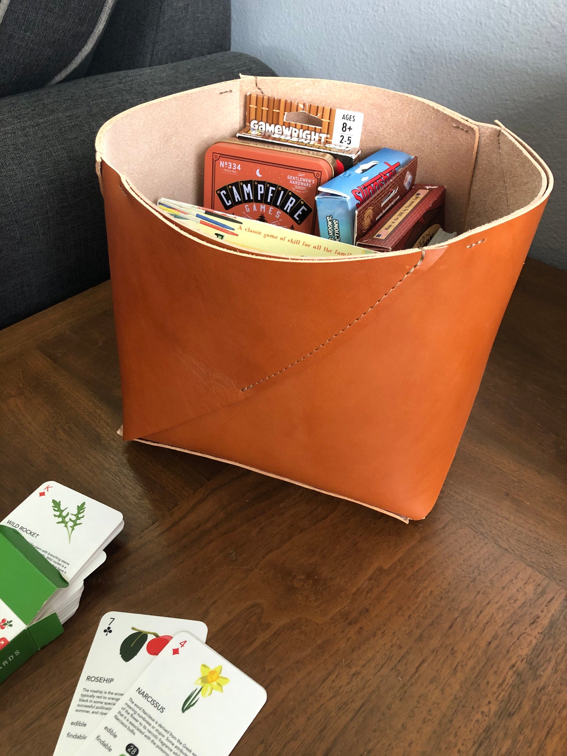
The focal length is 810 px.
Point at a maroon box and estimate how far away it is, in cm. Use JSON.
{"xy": [409, 221], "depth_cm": 53.2}
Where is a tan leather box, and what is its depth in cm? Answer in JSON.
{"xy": [312, 322], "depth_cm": 44.1}
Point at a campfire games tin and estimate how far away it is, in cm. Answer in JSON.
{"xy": [267, 182], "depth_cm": 57.9}
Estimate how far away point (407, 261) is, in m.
0.411
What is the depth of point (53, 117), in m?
0.665
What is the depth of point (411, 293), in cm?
42.2
